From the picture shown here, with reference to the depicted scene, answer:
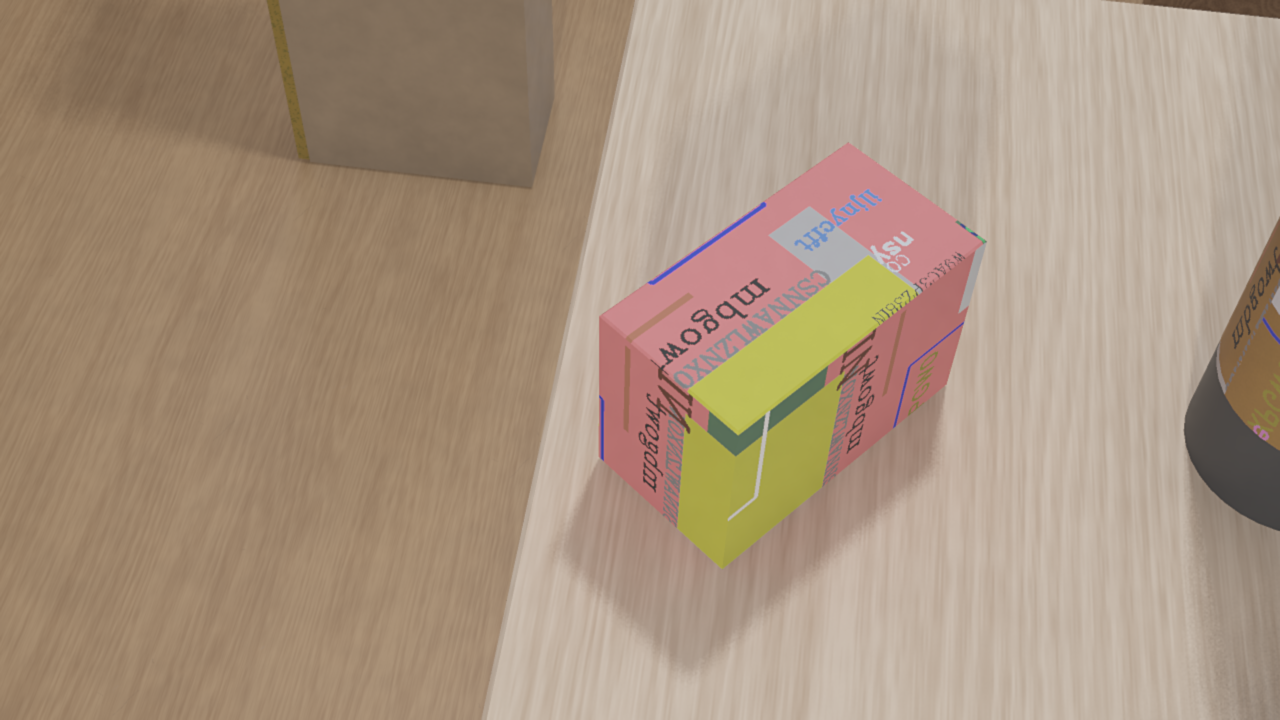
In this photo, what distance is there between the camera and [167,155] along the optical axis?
192.8cm

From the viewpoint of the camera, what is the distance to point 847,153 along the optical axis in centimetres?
56.4

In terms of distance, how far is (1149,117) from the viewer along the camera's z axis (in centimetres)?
69.6

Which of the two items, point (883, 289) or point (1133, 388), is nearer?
point (883, 289)

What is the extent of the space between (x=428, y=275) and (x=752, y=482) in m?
1.334

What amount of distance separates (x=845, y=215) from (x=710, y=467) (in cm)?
9.9

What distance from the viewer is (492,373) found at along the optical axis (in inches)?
68.48

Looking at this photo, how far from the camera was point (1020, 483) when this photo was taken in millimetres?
579

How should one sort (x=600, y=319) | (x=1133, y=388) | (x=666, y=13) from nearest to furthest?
(x=600, y=319) → (x=1133, y=388) → (x=666, y=13)

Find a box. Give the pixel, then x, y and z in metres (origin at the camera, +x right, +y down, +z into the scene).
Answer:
(782, 349), at (0.045, -0.003, 0.510)

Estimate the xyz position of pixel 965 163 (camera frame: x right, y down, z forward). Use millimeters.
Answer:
(135, -82, 676)

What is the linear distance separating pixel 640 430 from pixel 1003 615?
0.137 m

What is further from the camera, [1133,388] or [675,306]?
[1133,388]

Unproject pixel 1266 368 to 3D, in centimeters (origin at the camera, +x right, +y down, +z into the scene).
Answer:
(20.3, 0.3, 52.7)

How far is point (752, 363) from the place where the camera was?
0.507m

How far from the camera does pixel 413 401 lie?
171.4 centimetres

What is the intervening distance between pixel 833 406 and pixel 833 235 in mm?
57

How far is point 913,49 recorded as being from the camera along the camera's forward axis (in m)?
0.719
